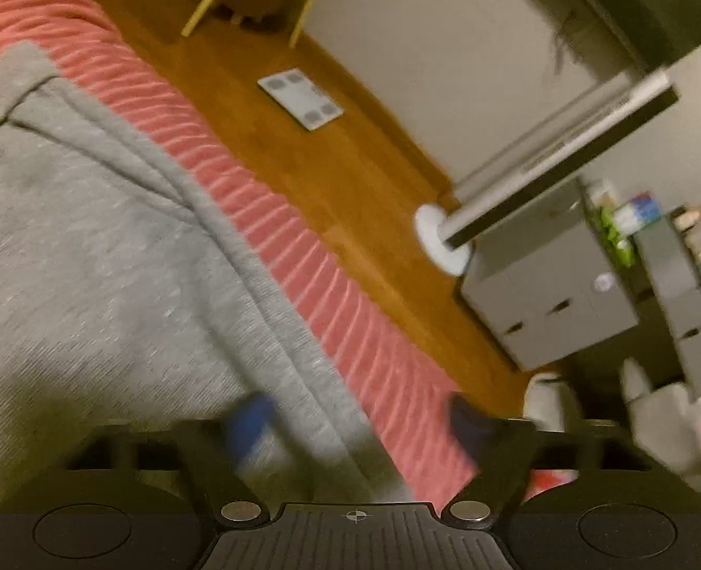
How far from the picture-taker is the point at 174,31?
41.95 inches

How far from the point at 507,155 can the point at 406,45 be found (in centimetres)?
59.4

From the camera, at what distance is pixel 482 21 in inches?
45.30

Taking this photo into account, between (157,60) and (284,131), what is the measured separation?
1.645 feet

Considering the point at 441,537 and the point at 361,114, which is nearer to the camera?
the point at 441,537

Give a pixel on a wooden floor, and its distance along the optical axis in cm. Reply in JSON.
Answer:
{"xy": [353, 168], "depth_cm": 130.2}

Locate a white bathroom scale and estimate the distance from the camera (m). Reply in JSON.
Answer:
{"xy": [300, 99], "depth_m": 1.294}

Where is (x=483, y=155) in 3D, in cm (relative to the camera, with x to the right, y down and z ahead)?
(53.6, -52.9, 144.2)

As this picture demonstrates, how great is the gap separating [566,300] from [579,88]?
0.802 meters

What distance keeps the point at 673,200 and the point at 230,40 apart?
5.879 ft

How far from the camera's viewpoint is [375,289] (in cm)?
110.7

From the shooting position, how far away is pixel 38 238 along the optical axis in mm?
146

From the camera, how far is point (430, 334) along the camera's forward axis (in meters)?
1.167

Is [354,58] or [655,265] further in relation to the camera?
[354,58]

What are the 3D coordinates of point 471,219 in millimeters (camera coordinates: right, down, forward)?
(427, -234, 1310)

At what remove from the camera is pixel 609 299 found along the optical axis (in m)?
1.045

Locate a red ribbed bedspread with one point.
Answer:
(301, 272)

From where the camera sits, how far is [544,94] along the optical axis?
1205 mm

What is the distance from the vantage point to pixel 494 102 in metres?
1.313
